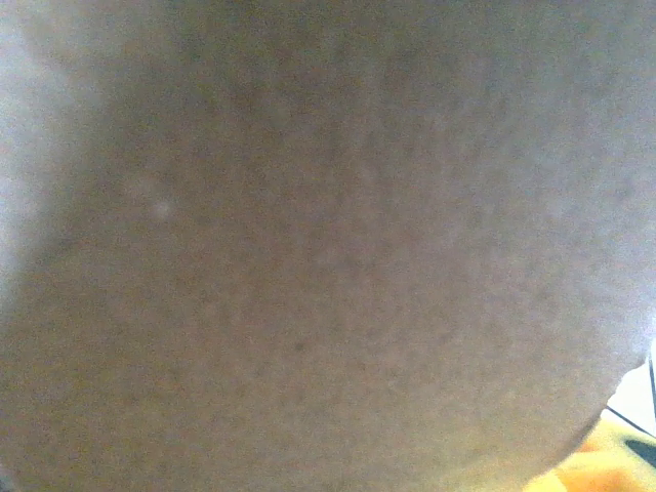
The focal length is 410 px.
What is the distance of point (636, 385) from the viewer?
0.241m
